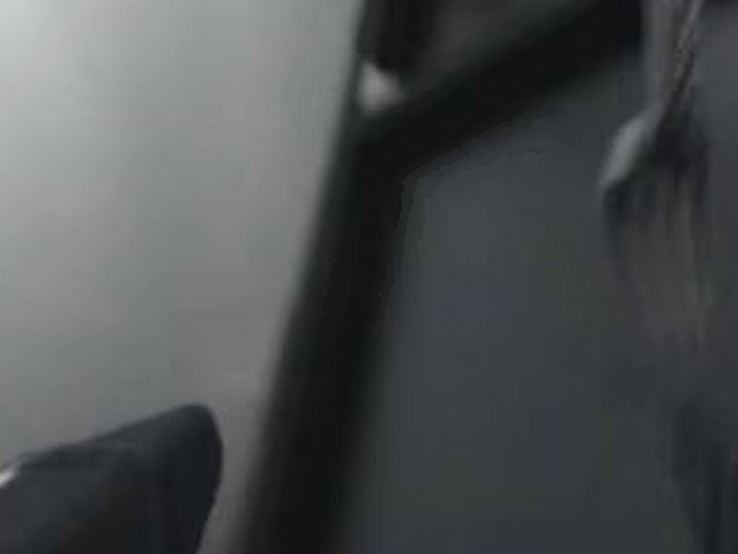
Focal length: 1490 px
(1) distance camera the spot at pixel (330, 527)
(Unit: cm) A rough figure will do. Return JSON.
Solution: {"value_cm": 59}
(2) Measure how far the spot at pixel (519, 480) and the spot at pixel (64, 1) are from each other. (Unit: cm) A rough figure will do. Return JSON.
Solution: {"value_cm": 32}
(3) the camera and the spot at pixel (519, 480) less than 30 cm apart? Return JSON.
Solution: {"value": false}
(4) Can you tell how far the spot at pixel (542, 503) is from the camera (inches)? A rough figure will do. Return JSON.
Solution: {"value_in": 20}
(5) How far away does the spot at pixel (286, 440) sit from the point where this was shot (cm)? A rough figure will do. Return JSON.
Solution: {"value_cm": 62}
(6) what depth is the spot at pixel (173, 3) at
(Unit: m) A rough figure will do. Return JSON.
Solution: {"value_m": 0.72}
